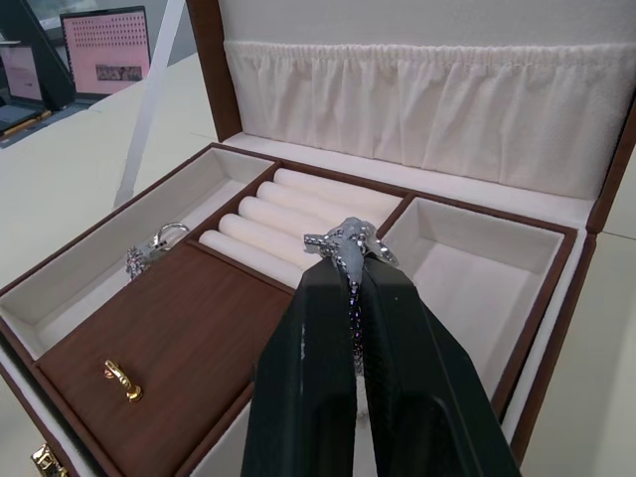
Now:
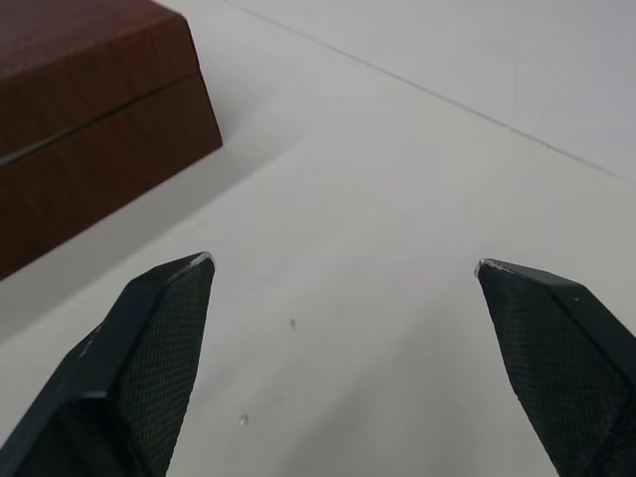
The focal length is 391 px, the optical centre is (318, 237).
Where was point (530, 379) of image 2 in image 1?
on the gripper
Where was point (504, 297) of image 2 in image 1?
on the gripper
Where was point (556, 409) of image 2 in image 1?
on the gripper
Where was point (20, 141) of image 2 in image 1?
out of view
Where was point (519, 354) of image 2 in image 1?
on the gripper
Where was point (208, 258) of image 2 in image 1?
on the gripper
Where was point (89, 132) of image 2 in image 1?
out of view
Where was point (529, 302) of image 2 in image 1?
on the gripper
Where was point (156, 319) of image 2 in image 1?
on the gripper
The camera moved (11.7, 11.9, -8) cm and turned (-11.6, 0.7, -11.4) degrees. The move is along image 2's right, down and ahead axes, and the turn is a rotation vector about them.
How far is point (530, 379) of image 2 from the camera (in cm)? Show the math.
Match in image 1: it moves with the camera, so can't triangulate
Depth ≈ 7.9 cm
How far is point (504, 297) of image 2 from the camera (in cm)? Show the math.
Match in image 1: it moves with the camera, so can't triangulate
Depth ≈ 8.8 cm
